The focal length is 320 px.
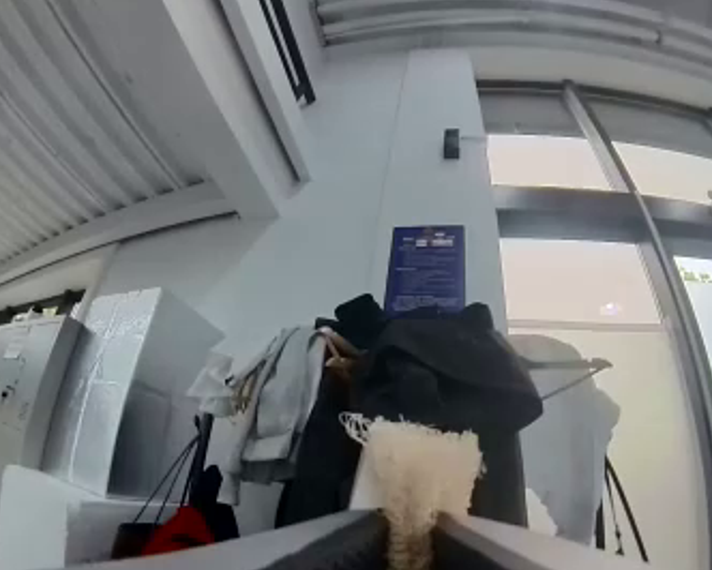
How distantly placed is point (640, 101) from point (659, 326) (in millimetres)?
2914

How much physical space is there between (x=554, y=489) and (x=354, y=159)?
1.810m

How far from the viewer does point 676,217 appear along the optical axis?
56.12 inches

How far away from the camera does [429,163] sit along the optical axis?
1.645m

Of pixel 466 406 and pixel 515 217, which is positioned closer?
pixel 466 406

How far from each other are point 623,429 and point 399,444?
4.902ft

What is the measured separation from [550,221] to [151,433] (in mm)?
2106

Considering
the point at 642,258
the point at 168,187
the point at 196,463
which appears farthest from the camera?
the point at 168,187

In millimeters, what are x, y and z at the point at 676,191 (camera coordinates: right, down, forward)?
(2208, -805, 1642)

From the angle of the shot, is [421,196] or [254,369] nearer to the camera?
[254,369]

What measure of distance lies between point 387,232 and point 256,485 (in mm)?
1084

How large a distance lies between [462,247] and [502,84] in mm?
2647

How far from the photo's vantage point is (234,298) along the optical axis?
4.715ft

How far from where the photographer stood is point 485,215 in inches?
52.71

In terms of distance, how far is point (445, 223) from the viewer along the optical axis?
4.469 ft

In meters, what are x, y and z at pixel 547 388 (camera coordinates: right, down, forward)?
(0.418, 0.218, 0.598)

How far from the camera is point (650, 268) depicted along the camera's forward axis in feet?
4.501

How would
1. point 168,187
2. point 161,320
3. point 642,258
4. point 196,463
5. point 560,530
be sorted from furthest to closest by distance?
point 168,187 → point 642,258 → point 161,320 → point 196,463 → point 560,530

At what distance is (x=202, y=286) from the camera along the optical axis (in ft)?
5.097

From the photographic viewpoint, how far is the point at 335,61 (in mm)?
3083

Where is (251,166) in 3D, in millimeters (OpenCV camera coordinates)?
(-480, -550, 1492)

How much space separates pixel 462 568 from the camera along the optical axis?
66 mm

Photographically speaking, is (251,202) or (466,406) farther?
(251,202)
